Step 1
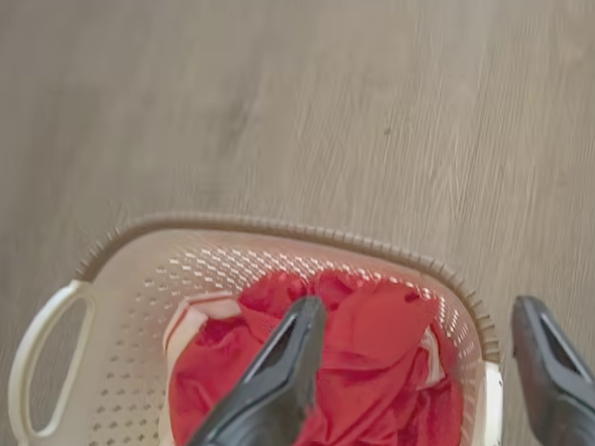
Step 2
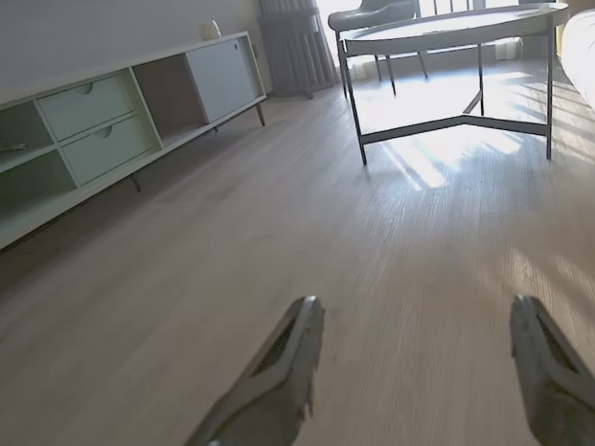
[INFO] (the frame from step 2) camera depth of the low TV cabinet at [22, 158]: 166.5 centimetres
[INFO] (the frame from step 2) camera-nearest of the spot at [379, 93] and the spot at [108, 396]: the spot at [108, 396]
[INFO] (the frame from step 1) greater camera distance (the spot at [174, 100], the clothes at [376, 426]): the spot at [174, 100]
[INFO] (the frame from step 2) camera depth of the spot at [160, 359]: 109.4 centimetres
